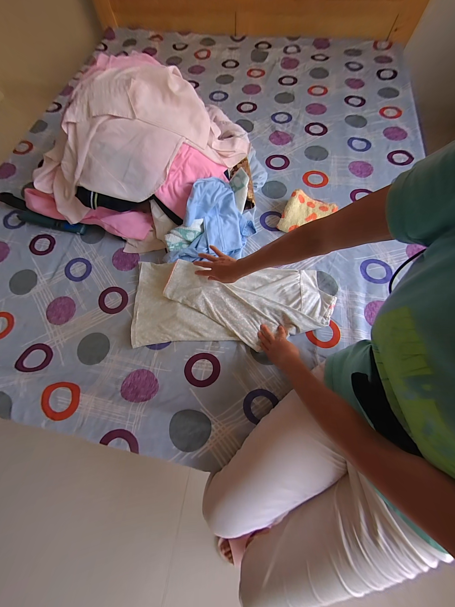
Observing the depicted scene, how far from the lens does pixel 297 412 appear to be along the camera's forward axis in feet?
1.39

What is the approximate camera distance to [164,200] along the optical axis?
608 millimetres

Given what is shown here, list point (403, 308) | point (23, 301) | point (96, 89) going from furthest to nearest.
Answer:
point (23, 301), point (96, 89), point (403, 308)

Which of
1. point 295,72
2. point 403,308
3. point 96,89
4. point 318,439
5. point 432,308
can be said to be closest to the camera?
point 432,308

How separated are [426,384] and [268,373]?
0.38m

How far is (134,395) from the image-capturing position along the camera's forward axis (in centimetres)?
50.3

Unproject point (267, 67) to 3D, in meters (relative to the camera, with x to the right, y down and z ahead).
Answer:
(0.204, -1.208, 1.007)

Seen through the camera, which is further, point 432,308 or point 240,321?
point 240,321

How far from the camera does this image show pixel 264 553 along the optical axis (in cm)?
38.2

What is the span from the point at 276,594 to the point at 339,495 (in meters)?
0.21

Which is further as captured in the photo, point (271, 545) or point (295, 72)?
point (295, 72)

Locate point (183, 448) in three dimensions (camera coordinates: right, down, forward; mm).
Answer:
(-100, 327, 444)

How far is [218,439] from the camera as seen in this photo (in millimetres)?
444

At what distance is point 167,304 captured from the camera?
0.60 meters

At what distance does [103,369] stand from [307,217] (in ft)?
2.56

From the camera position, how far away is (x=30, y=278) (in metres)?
0.66

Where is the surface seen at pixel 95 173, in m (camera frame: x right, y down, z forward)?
(-0.366, -0.360, 0.546)

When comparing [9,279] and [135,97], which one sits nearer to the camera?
[135,97]

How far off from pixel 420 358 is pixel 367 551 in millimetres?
345

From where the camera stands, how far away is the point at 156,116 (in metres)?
0.51

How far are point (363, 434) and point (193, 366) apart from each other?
1.299ft

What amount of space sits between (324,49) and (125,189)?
141.8cm

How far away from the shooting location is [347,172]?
76.3 cm
